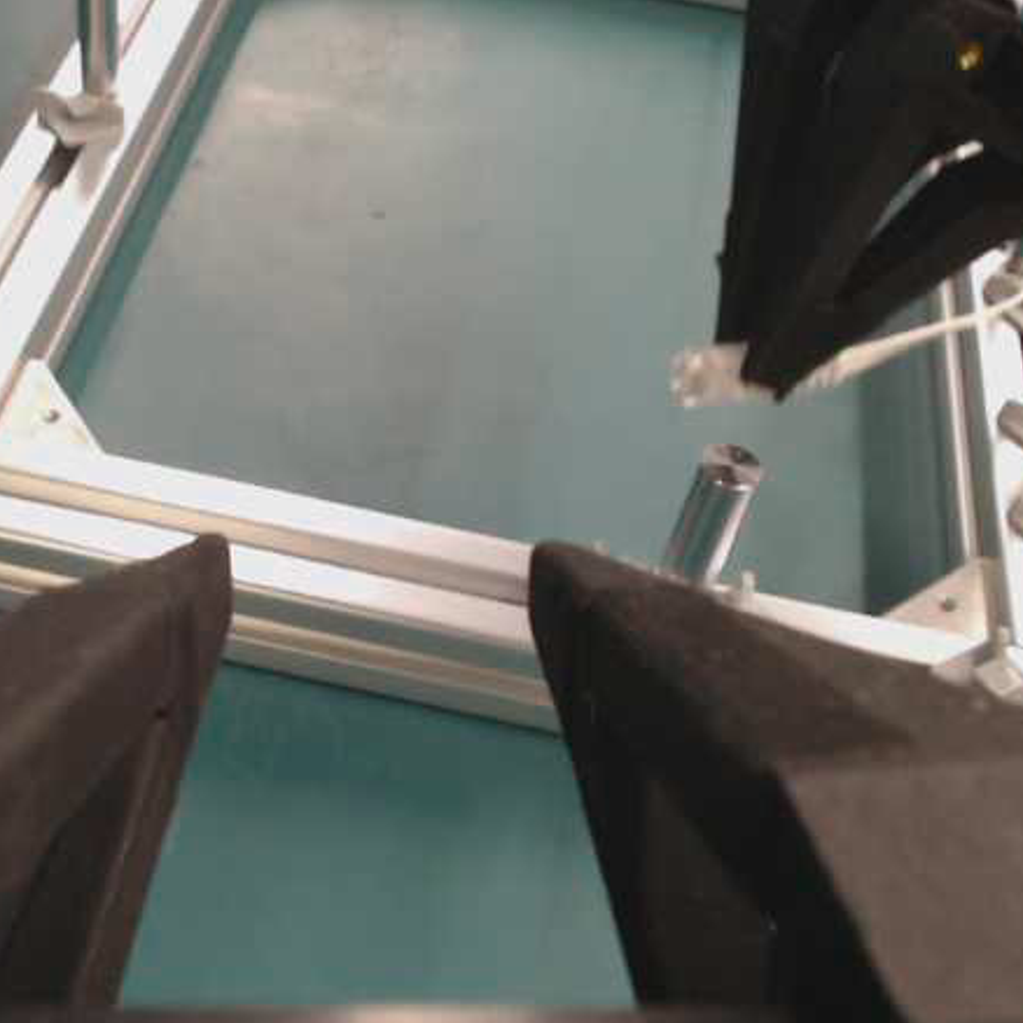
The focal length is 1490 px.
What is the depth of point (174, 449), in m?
0.39
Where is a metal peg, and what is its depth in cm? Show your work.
Position in the image: (729, 472)
Edges: (686, 502), (740, 524)
Size in the image = sqrt((740 - 686)**2 + (524 - 502)**2) = 58 px
Physical size ~ 1.1 cm
Depth = focal length * physical size / size in the image = 1490 * 1.1 / 58 = 28.3 cm
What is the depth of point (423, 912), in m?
0.32
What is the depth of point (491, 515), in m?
0.39
